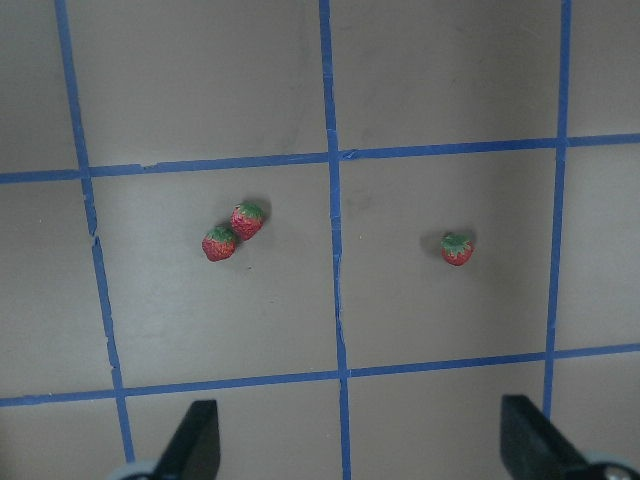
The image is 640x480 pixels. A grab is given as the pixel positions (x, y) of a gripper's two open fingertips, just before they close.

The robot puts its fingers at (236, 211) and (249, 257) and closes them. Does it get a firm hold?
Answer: No

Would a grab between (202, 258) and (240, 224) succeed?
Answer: No

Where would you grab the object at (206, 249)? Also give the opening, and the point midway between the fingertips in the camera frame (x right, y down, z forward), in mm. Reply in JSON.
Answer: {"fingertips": [[199, 226], [243, 256]], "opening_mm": 53, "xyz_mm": [-101, 0, 470]}

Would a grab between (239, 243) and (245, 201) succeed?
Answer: No

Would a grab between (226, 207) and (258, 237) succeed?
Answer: Yes

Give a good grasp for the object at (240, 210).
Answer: [[224, 205], [269, 232]]

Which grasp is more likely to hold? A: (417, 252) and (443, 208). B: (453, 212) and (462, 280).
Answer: B

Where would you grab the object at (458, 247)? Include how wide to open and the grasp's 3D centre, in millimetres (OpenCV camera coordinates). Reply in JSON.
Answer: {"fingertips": [[438, 267], [466, 225]], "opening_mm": 52, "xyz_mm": [138, 5, 488]}

